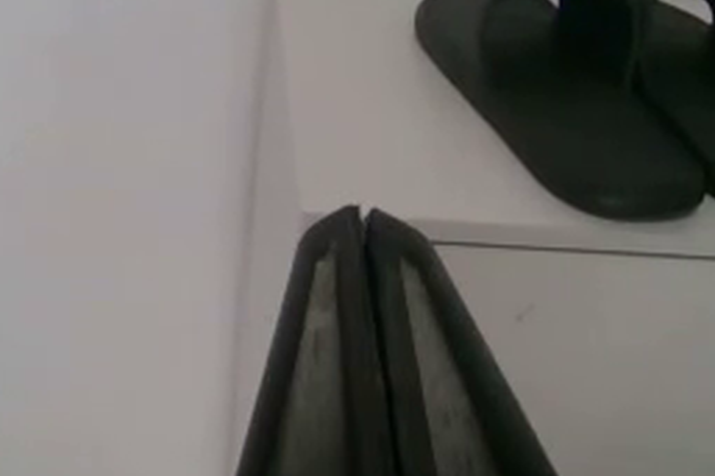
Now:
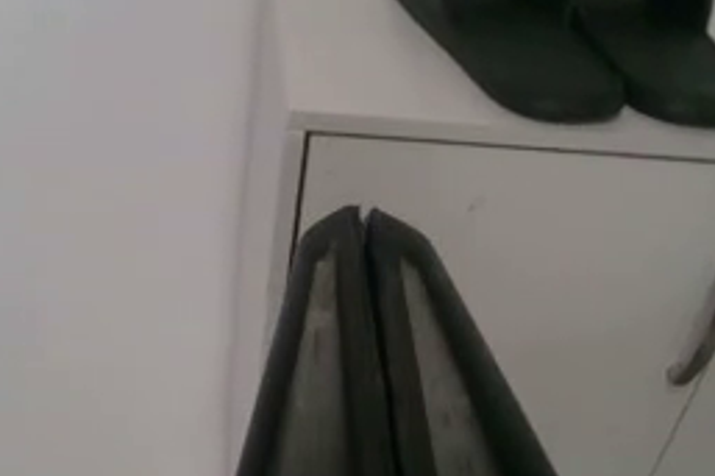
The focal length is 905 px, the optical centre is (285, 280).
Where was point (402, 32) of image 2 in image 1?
[432, 91]
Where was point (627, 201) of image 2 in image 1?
[706, 309]
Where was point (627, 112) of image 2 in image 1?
[708, 205]
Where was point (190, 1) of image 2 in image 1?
[185, 37]
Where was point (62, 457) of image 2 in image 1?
out of view
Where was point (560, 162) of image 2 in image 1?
[630, 268]
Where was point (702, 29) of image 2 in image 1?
out of view
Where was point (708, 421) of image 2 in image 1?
out of view
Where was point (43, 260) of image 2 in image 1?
[23, 316]
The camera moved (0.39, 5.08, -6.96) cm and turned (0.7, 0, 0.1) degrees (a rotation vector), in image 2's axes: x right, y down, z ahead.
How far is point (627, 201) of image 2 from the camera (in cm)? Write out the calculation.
Same point in image 1: (706, 309)
Lens distortion: small
Without the rotation = (706, 309) rotated by (-0.7, 0, -0.1) degrees = (706, 319)
Parallax in y = 319 - 201 = 118 px
Pixels from centre = 319 - 280 = 39 px
Depth = (focal length * move down - pixels from centre * move ahead) / parallax = (905 * 5.08 - 39 * (-6.96)) / 118 = (4597.4 - (-271.44)) / 118 = 4868.84 / 118 = 41.3 cm
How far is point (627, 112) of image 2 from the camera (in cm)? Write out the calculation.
Same point in image 1: (708, 205)
Lens distortion: small
Without the rotation = (708, 205) rotated by (-0.7, 0, -0.1) degrees = (707, 215)
Parallax in y = 215 - 112 = 103 px
Pixels from centre = 215 - 280 = -65 px
Depth = (focal length * move down - pixels from centre * move ahead) / parallax = (905 * 5.08 - (-65) * (-6.96)) / 103 = (4597.4 - 452.4) / 103 = 4145 / 103 = 40.2 cm
